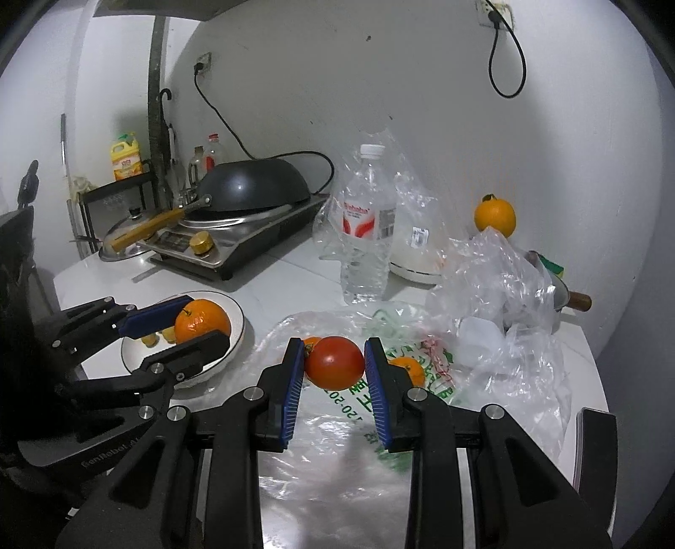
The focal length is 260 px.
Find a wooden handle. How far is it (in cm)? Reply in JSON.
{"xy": [146, 229], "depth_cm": 41.5}
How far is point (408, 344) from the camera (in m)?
0.290
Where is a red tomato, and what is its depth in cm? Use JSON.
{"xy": [333, 365], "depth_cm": 11.0}
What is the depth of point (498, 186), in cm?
50.2
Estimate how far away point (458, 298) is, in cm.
26.2
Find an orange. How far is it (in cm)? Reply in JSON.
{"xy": [200, 317], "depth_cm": 13.9}
